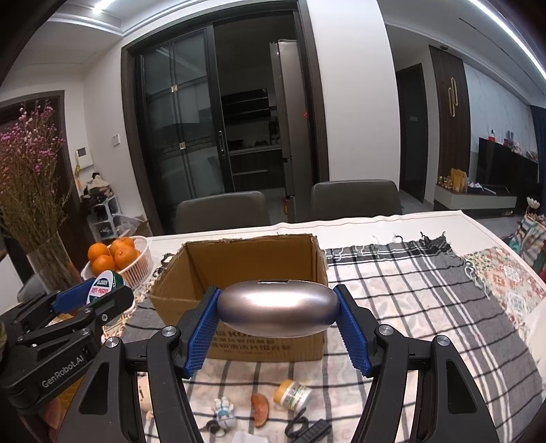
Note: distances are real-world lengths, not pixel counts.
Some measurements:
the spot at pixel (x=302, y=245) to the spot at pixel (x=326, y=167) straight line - 1228 mm
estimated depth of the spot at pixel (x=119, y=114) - 1177 mm
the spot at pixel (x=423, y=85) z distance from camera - 1758 mm
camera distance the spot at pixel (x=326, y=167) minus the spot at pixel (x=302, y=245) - 1079 mm
